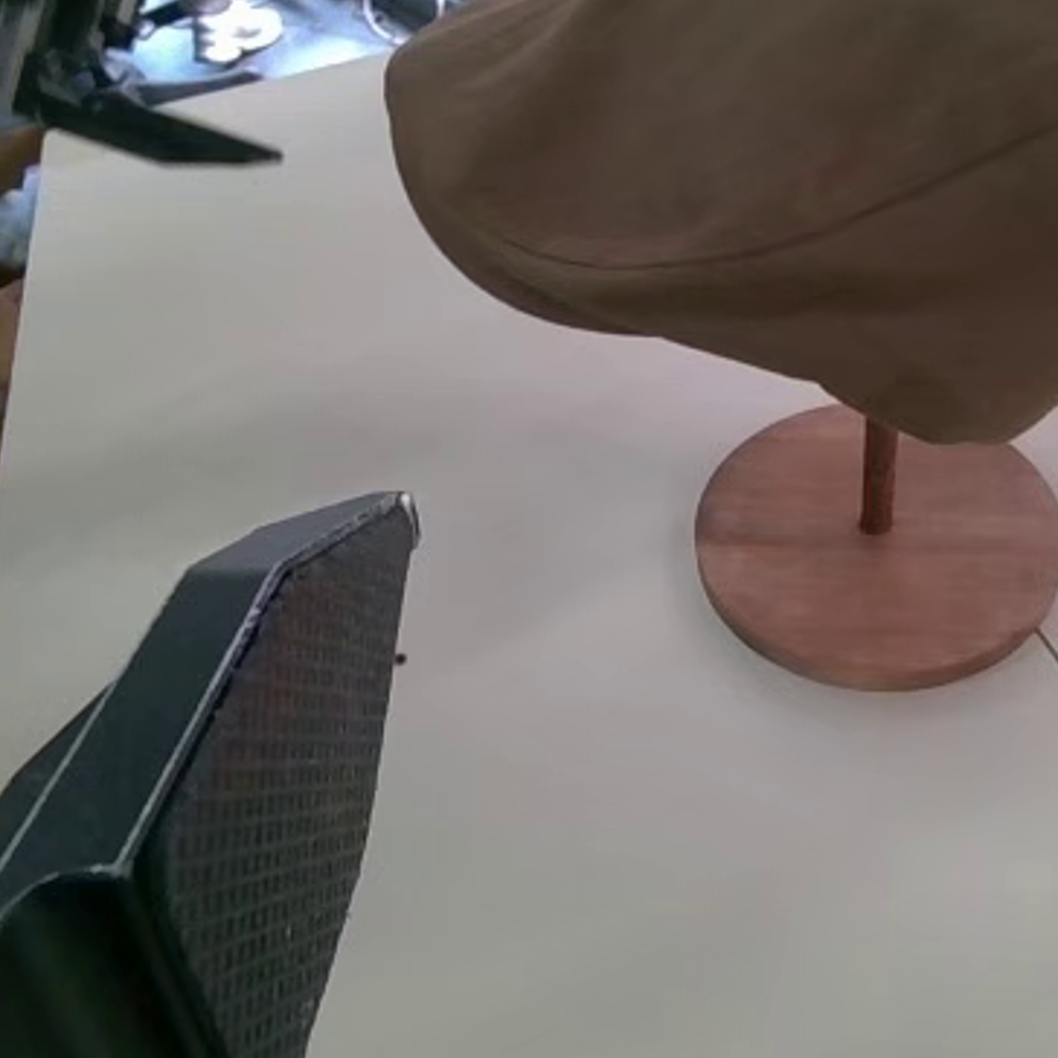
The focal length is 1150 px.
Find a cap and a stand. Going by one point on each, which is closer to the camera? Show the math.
Cap: pixel (896, 117), depth ≈ 25.6 cm
Stand: pixel (882, 547), depth ≈ 44.9 cm
Depths: 25.6 < 44.9
Closer to the camera: cap
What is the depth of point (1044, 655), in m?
0.419
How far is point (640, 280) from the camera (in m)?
0.289
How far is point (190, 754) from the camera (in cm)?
6.3
